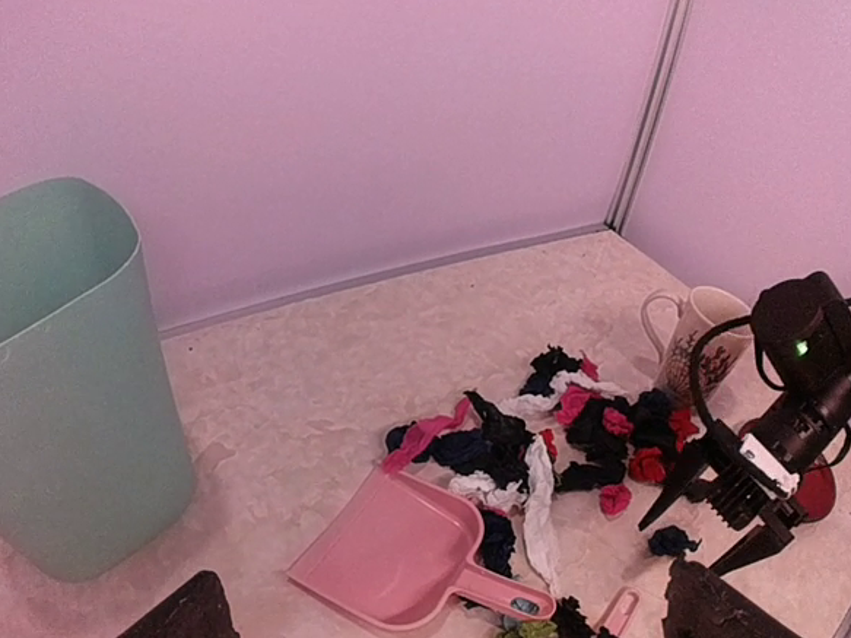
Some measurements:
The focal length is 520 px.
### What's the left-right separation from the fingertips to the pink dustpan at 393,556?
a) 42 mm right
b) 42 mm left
b

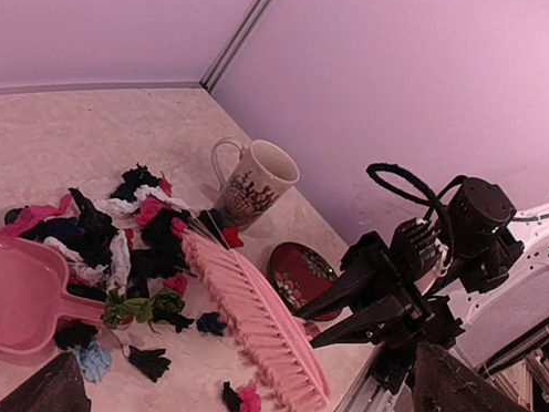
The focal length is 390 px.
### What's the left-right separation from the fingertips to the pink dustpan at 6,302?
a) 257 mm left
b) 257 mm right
a

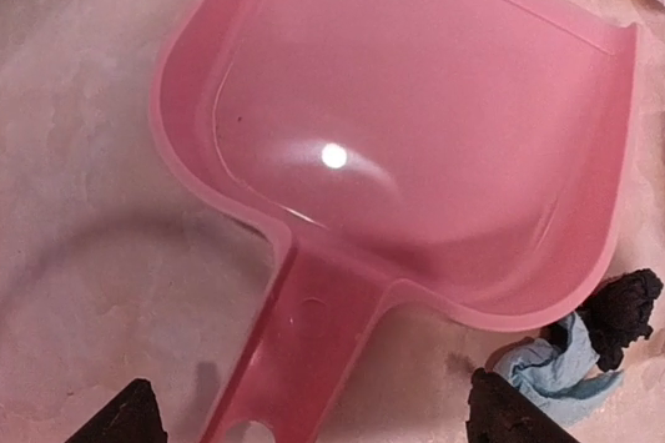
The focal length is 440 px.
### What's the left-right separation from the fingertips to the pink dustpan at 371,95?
19 mm right.

